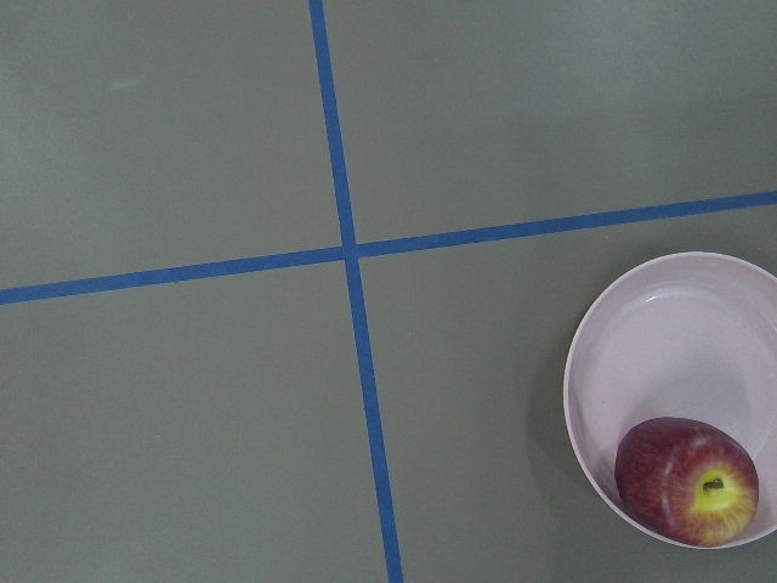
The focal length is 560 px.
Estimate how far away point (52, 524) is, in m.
0.372
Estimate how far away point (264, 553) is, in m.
0.380
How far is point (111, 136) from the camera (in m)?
0.401
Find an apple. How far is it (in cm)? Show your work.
Location: (686, 480)
Edge pixels: (667, 537), (705, 422)
Size in the image = sqrt((705 - 667)^2 + (537 - 422)^2) = 121 px
Real size: about 7.4 cm
Depth = focal length * real size / size in the image = 560 * 7.4 / 121 = 34.2 cm
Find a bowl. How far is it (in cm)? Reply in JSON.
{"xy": [675, 340], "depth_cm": 40.8}
